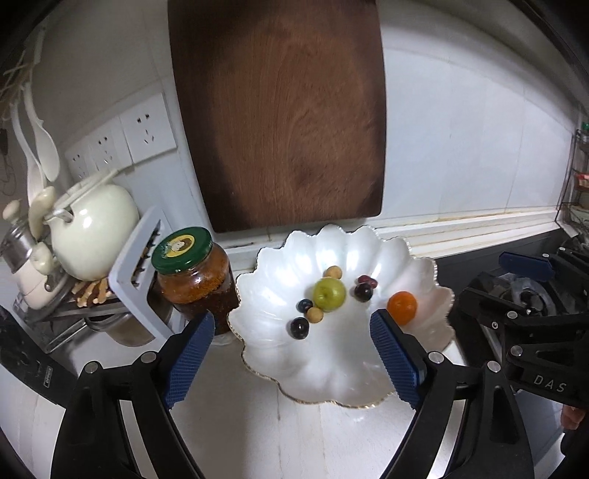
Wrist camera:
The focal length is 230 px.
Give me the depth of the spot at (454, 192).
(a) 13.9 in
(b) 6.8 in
(a) 13.9 in
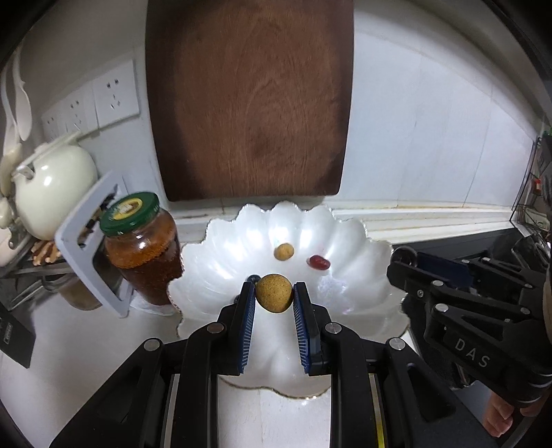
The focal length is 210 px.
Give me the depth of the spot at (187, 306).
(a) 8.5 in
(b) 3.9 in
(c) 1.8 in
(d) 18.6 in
(a) 8.5 in
